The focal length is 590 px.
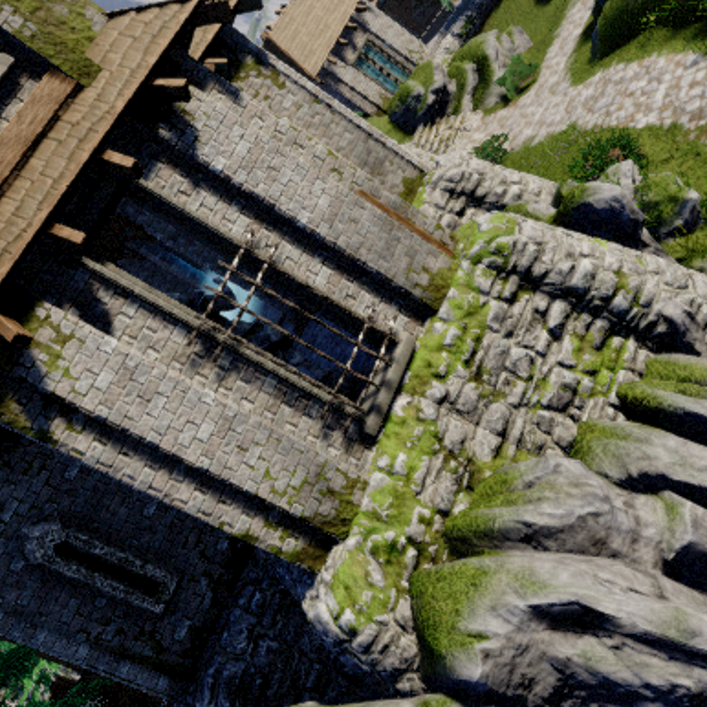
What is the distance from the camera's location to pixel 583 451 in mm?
9554

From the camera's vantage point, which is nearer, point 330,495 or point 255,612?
point 330,495

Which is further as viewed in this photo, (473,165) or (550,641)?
(473,165)

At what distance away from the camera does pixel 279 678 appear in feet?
34.8

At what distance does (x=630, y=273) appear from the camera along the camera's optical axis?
33.3 ft

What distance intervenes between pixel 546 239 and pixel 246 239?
16.6 feet

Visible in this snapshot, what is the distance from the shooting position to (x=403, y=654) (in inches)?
319

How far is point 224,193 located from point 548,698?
786cm

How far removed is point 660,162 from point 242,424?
1232 centimetres

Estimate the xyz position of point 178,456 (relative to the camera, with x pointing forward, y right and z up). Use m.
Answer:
(7.75, -2.35, -1.35)

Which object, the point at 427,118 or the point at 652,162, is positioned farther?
the point at 427,118

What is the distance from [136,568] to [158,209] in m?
6.22

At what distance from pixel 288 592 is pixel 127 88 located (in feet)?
29.1

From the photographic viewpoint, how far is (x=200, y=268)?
85.1ft

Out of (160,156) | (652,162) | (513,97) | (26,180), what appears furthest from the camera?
(513,97)

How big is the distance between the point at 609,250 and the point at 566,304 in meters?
1.26

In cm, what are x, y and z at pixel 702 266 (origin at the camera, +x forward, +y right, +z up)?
(1183, 667, 175)

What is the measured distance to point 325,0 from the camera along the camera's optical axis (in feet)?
102

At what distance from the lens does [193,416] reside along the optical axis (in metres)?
7.86

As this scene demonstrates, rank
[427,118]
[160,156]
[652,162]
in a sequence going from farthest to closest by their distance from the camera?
[427,118] > [652,162] > [160,156]

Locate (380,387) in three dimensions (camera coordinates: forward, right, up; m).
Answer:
(8.98, 0.36, -0.47)

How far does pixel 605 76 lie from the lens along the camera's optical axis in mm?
18295

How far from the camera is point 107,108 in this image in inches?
297
